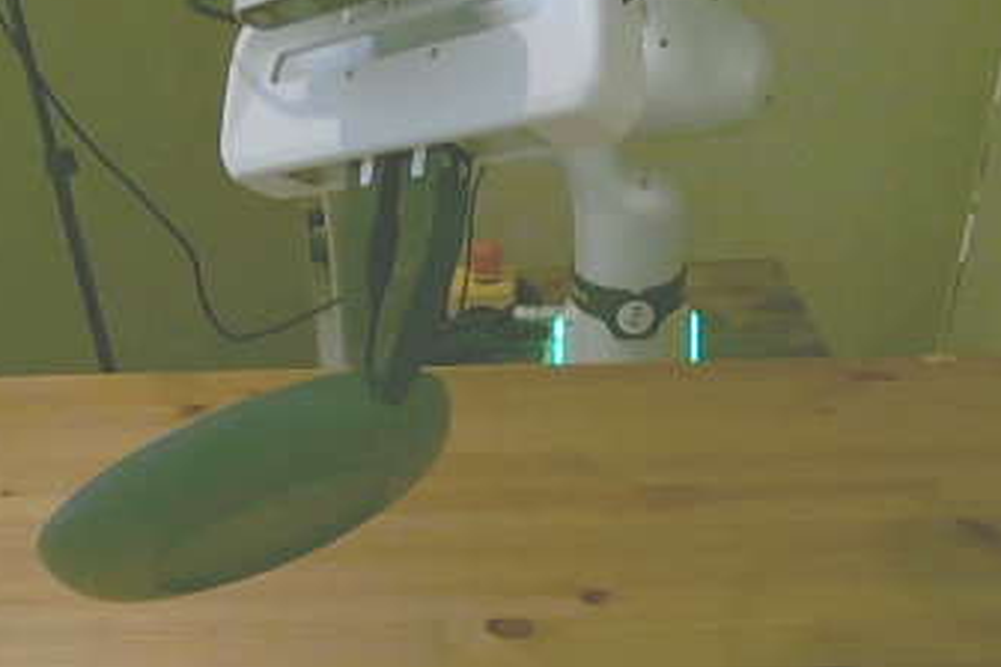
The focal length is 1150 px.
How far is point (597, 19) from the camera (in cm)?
40.2
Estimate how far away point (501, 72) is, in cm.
42.4
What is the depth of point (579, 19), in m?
0.406
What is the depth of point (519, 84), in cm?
41.8
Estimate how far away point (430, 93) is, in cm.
44.4
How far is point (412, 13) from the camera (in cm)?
46.0
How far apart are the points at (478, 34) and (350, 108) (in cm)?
6.5
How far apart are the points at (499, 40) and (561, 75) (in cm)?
3.5
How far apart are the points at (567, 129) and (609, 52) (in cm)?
3.8
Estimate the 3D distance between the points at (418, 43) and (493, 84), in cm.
4.6
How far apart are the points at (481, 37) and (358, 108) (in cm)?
6.1
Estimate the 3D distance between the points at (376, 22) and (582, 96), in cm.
11.4
